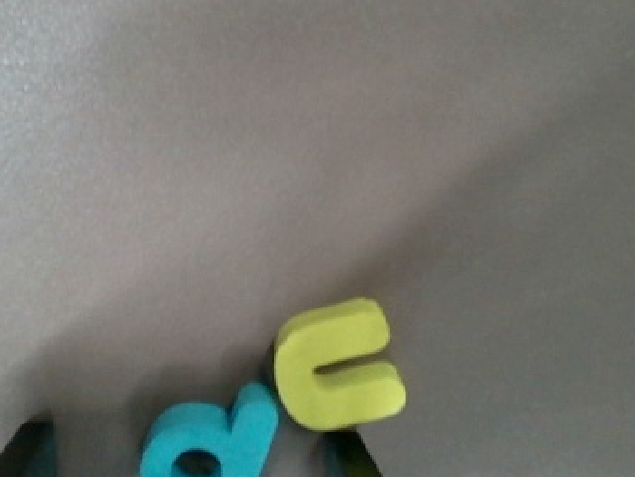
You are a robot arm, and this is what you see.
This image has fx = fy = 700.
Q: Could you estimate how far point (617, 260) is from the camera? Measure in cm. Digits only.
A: 14.6
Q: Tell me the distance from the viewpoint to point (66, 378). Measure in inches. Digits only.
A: 5.7
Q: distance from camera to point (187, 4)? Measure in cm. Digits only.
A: 12.6
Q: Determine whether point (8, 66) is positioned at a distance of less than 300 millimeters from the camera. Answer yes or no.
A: yes
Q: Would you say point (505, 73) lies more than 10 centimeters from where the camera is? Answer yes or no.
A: yes
